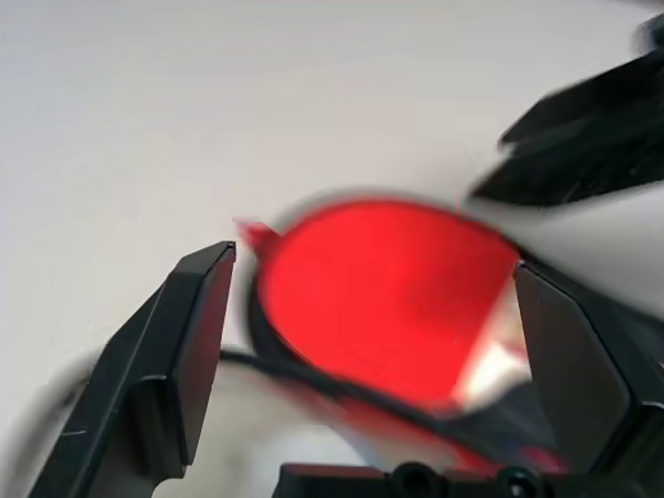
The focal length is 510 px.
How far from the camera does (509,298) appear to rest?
0.305 meters

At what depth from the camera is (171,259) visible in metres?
0.332

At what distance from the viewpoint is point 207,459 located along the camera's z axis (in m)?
0.250

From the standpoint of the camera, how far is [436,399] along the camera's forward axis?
0.867ft

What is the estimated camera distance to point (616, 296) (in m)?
0.308

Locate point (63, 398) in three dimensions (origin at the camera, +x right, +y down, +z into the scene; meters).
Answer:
(-0.143, 0.079, 0.267)

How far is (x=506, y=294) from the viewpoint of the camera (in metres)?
0.307

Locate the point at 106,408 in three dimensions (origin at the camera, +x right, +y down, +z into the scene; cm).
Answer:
(-3.2, 2.3, 7.2)

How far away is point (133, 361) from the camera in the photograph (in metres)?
0.080

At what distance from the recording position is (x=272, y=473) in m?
0.245

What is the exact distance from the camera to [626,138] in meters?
0.208

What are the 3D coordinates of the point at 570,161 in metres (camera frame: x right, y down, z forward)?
(0.103, -0.038, 0.216)
